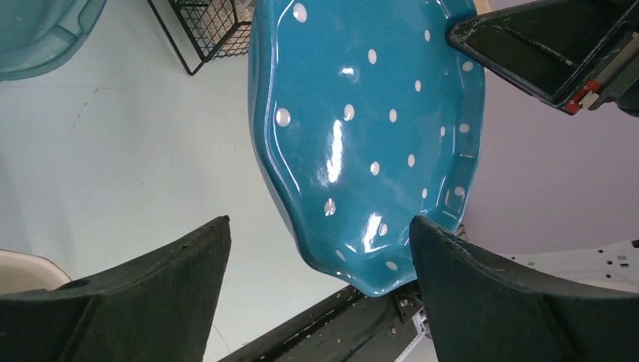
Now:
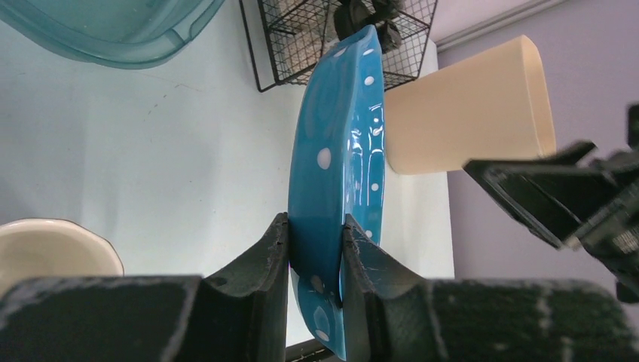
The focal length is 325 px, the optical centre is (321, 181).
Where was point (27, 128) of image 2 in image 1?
out of view
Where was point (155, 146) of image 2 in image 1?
[92, 156]
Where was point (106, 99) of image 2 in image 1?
[19, 121]
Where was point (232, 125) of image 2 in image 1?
[170, 116]
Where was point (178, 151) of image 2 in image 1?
[120, 156]
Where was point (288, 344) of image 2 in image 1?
[293, 312]
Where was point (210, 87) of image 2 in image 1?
[134, 83]
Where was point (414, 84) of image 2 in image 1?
hidden
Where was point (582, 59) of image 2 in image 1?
out of view
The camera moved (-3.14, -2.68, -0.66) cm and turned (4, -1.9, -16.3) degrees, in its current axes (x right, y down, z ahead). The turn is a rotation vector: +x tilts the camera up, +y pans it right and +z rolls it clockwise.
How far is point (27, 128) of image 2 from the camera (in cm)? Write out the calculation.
Match in image 1: out of view, so can't triangulate
Depth ~ 26.0 cm
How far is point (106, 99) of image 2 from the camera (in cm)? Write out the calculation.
Match in image 1: (19, 121)
Lens distortion: small
Without the rotation = (19, 121) rotated by (-4, 1.9, 16.3) degrees = (68, 69)
Disparity in x = 68 - 106 = -38 px
Pixels from centre = 68 - 321 = -253 px
Depth = (focal length * move right - pixels from centre * move ahead) / disparity = (325 * (-3.14) - (-253) * (-0.66)) / (-38) = (-1020.5 - 166.98) / (-38) = -1187.48 / (-38) = 31.2 cm
